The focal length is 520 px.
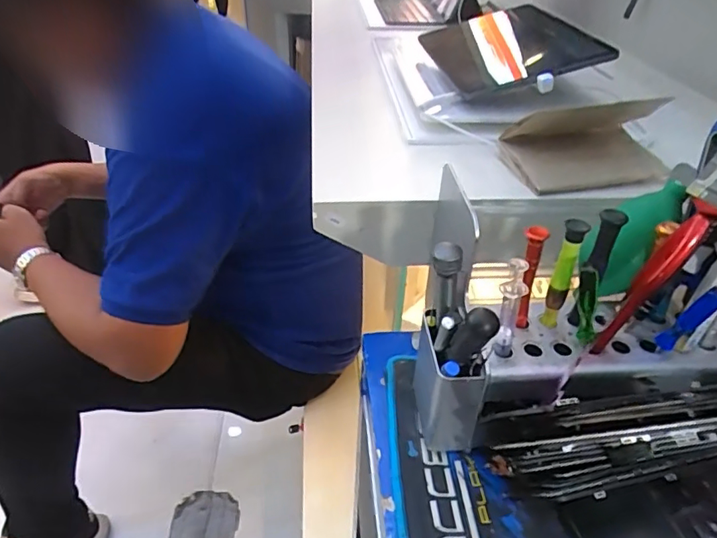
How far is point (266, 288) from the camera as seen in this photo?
0.862 metres

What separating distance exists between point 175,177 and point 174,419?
877mm

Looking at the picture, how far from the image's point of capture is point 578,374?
341mm

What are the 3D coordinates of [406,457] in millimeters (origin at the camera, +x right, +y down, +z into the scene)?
(36, 141, 393)

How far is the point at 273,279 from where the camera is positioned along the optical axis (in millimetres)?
854

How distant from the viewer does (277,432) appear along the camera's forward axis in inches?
52.40

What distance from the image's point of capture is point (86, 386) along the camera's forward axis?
77.4 cm

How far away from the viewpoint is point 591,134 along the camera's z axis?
52.5 centimetres

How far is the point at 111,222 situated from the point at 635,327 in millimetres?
614

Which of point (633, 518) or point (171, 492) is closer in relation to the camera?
point (633, 518)

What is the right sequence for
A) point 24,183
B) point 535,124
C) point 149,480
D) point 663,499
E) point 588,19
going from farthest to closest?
1. point 149,480
2. point 588,19
3. point 24,183
4. point 535,124
5. point 663,499

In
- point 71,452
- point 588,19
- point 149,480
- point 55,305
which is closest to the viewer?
point 55,305

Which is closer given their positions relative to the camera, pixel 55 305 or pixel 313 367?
pixel 55 305

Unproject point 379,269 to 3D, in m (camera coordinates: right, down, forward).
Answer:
(0.042, 0.001, 1.075)

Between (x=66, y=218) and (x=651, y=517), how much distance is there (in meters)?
1.187

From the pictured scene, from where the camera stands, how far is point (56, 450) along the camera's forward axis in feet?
2.805

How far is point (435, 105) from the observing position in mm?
594

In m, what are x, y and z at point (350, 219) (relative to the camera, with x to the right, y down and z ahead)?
(-0.007, -0.043, 0.462)

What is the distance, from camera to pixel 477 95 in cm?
59.7

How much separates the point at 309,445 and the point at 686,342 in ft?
2.640

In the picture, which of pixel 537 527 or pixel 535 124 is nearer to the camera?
pixel 537 527

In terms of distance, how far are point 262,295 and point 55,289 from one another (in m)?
0.307

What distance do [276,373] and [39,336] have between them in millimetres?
373
